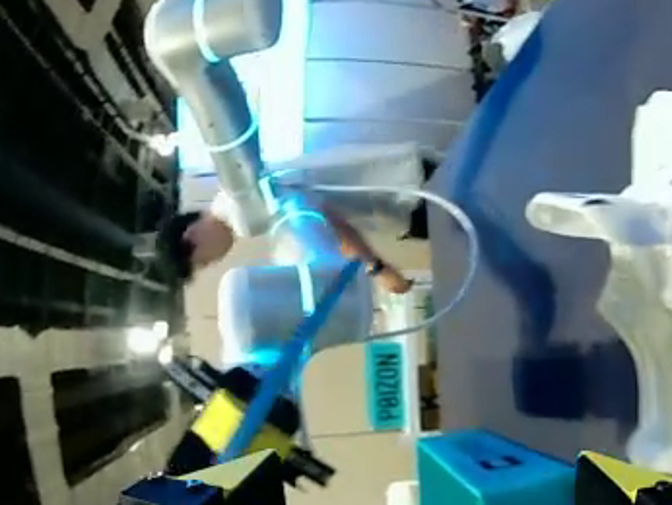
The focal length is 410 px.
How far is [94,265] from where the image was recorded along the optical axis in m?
5.149

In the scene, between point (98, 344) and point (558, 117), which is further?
point (98, 344)

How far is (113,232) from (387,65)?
16.134 ft

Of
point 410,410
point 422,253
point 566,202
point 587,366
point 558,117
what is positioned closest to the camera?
point 566,202

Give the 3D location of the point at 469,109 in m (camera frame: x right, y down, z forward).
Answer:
(0.825, -0.960, 2.491)

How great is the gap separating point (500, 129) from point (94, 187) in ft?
19.372

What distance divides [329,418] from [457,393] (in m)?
1.680

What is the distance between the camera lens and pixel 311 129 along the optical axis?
7.799 feet

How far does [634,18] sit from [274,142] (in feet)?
6.304

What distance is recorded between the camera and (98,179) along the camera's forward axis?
17.056ft

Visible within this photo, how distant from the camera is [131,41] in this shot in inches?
207.08

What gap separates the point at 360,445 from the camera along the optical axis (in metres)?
2.366

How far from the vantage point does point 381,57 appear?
98.35 inches

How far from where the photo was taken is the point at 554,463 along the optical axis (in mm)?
430

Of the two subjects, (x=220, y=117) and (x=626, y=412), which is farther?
(x=220, y=117)

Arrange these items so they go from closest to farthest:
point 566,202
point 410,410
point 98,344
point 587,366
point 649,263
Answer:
point 566,202 → point 649,263 → point 587,366 → point 410,410 → point 98,344

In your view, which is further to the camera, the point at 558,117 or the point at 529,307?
the point at 529,307

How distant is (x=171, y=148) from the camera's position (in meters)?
6.894

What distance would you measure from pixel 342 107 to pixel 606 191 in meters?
2.210

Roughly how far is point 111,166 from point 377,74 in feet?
15.618

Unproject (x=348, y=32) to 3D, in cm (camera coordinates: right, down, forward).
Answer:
(0.8, -149.3, 251.2)

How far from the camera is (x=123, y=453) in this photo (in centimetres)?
512.6

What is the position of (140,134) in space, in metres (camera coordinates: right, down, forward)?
(-3.249, -1.941, 5.993)
